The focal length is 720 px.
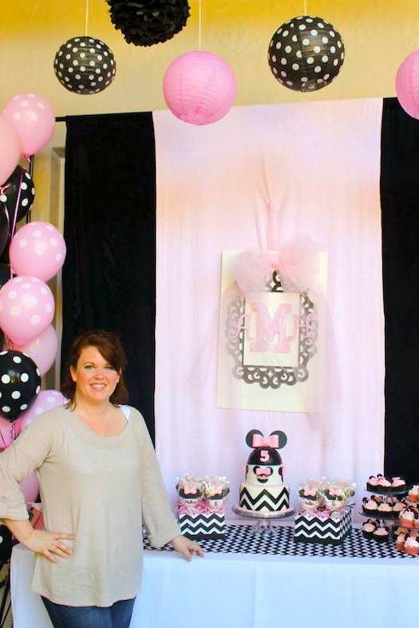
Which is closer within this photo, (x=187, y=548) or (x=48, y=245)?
(x=187, y=548)

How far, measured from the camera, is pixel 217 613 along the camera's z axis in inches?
93.8

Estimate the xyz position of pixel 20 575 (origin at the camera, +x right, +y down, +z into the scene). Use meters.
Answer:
(-0.65, 0.89, 2.51)

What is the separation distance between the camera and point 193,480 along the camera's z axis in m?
2.89

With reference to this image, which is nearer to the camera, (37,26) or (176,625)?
(176,625)

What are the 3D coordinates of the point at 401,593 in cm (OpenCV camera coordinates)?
(62, 90, 232)

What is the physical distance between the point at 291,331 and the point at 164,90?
1142 mm

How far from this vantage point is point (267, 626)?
7.69 ft

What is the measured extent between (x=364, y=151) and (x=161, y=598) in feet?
6.51

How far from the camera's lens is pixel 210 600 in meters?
2.39

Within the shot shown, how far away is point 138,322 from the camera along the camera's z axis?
3.25 meters

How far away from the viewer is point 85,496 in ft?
6.75

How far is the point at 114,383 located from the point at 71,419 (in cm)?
16

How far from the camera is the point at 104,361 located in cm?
215

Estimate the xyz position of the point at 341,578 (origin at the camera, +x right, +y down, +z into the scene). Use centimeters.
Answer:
(43, 86, 235)

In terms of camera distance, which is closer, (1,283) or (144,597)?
(144,597)

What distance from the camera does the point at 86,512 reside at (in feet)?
6.77

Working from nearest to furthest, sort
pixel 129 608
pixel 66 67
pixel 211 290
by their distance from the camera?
pixel 129 608 → pixel 66 67 → pixel 211 290

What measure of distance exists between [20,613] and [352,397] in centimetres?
152

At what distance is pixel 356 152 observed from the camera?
311 centimetres

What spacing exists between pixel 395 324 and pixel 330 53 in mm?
1194

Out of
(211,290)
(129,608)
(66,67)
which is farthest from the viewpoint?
(211,290)

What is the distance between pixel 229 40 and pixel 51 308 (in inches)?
62.7
